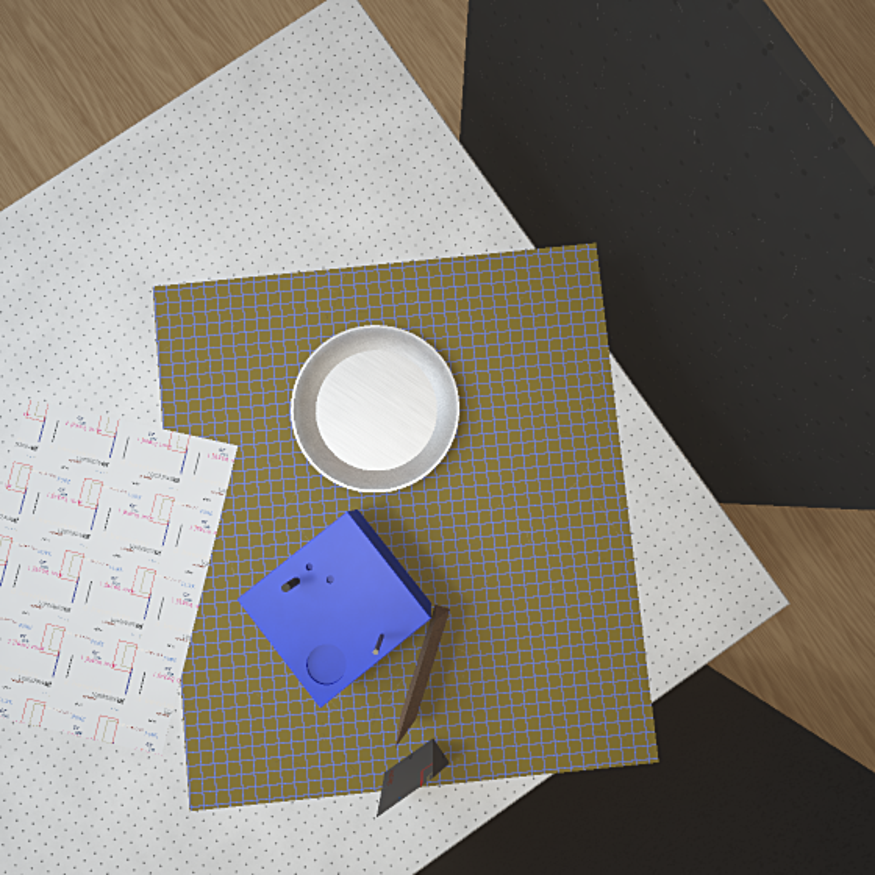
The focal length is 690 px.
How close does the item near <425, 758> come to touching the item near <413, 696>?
~0.9 inches
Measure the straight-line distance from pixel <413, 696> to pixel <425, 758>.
~2.9 inches
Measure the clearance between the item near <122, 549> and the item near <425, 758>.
~8.1 inches
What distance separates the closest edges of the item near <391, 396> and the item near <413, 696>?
~4.5 inches
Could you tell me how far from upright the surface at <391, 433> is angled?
~90°
